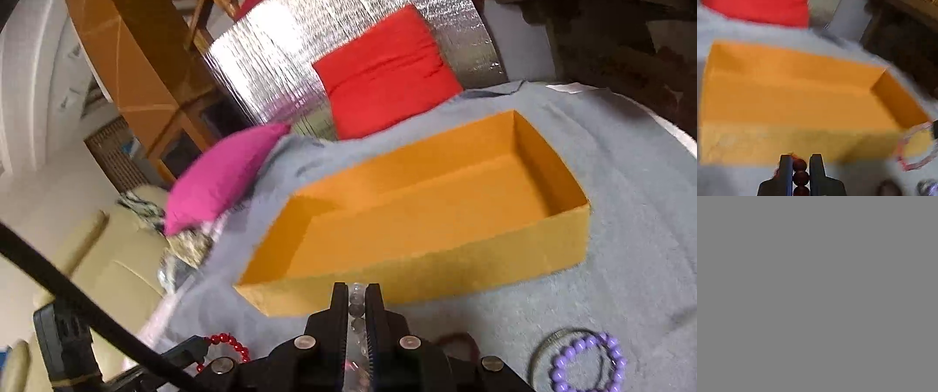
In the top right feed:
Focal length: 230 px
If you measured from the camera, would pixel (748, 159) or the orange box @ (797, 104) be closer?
Pixel (748, 159).
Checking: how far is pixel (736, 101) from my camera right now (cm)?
32.4 cm.
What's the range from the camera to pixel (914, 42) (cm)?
103.6 cm.
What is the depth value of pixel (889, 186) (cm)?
29.0 cm.
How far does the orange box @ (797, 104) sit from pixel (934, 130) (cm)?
22.4 cm.
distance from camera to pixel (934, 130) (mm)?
204 mm.
